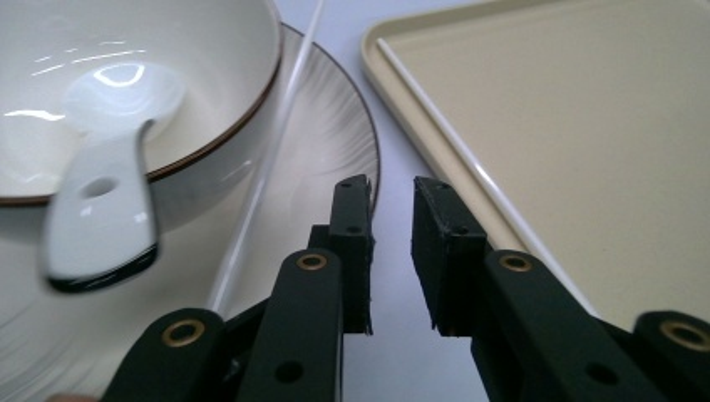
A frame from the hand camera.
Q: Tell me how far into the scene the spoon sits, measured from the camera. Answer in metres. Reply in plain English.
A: Somewhere near 0.067 m.
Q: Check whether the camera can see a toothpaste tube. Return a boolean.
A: false
